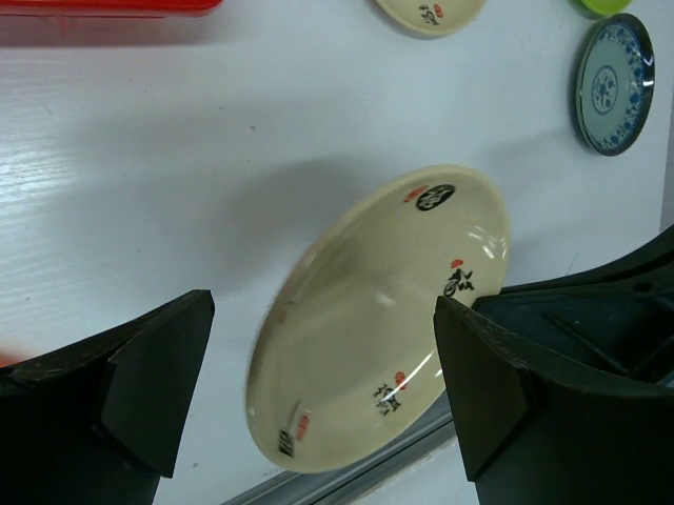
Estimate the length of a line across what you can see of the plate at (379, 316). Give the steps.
Physical size ≈ 14.1 cm
Edges: (289, 470), (458, 167)
Size in pixels = sqrt((458 - 289)^2 + (470 - 167)^2) = 347 px
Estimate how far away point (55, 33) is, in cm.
21.9
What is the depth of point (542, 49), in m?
0.41
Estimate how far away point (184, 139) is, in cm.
26.2
